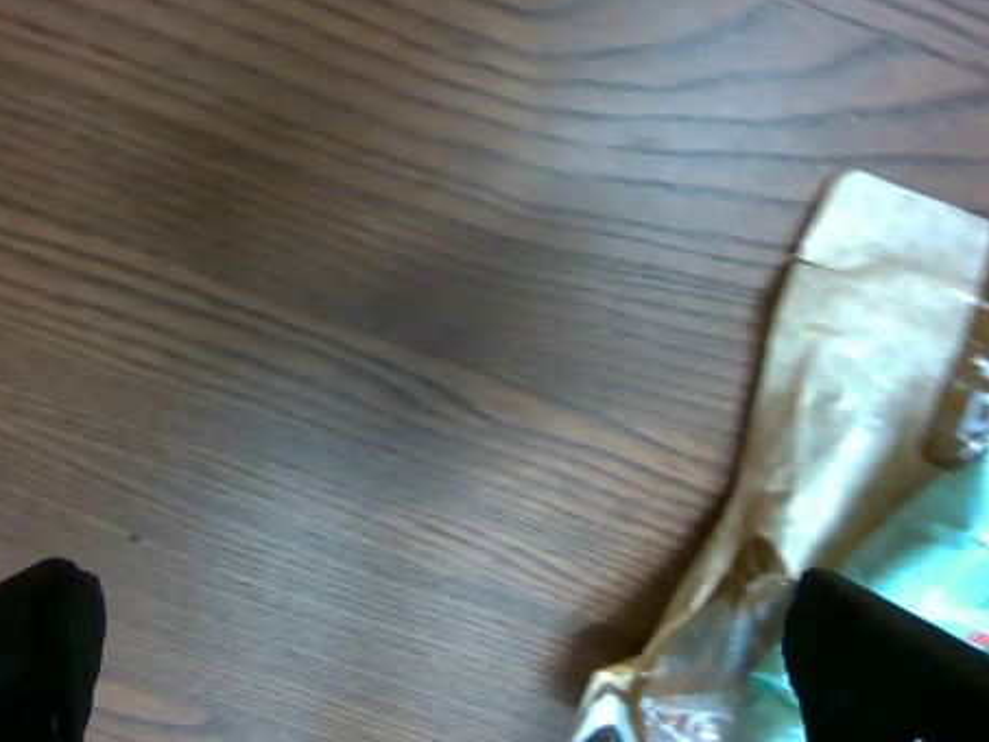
The brown package at [948, 339] is to the right of the end effector, true? True or false? -> true
How far is the brown package at [948, 339] beyond where the jaws currently end, along the gripper axis? -> 10.2 cm
